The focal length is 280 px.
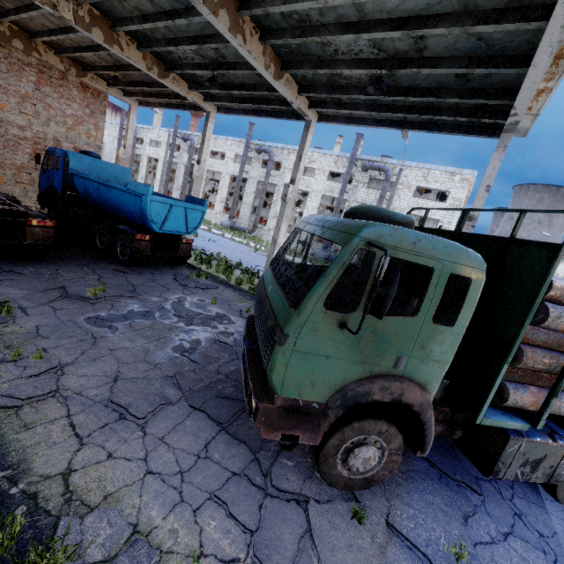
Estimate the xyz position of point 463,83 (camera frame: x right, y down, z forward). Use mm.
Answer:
(4947, -5428, 7703)

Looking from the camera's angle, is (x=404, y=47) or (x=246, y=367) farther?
(x=404, y=47)

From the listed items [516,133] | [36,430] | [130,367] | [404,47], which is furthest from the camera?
[516,133]

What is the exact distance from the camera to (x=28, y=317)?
6059mm

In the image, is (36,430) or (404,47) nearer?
(36,430)

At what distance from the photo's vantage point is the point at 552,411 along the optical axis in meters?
3.90

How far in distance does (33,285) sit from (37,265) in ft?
5.99

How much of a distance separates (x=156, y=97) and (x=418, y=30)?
1459 centimetres

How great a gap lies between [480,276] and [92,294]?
864 centimetres

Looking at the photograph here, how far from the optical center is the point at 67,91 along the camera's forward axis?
15.6 meters

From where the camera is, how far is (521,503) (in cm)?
473

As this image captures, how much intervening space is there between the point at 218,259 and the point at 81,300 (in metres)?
9.43

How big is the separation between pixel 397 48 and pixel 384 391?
8400mm

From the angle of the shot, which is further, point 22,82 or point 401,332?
point 22,82

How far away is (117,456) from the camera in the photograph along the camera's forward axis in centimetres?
364

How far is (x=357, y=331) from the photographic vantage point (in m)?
2.86

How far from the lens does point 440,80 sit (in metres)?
7.88

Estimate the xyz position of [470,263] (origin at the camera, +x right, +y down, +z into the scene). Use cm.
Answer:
(222, -21, 332)

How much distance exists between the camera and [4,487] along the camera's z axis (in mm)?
2988

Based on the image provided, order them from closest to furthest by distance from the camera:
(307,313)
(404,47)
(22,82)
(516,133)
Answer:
(307,313), (404,47), (516,133), (22,82)

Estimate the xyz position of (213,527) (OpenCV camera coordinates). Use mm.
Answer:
(-765, 2749, 3158)

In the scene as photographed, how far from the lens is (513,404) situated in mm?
3752

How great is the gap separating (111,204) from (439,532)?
1361cm
